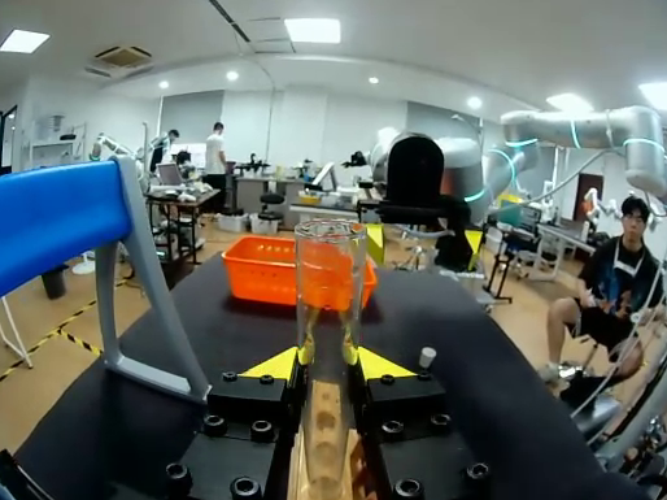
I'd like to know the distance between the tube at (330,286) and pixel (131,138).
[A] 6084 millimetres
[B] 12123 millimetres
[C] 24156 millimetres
[A]
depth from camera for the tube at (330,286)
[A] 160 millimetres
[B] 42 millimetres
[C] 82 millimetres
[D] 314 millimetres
[C]
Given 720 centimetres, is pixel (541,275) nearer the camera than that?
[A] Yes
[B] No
[A]
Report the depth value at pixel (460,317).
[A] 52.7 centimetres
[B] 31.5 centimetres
[A]
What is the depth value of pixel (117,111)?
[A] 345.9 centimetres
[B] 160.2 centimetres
[A]
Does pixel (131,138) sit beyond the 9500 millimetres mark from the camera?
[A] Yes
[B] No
[B]
